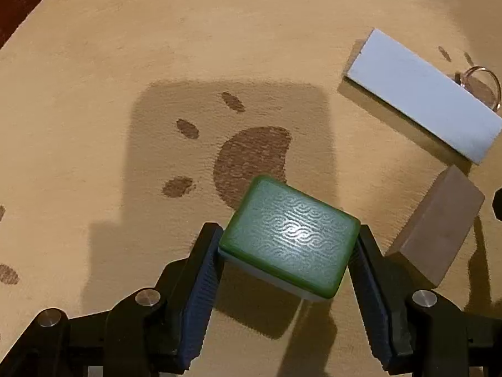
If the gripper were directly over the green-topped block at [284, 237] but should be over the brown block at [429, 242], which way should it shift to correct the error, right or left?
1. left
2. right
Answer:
2
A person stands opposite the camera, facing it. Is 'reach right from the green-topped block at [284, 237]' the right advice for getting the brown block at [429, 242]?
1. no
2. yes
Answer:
1
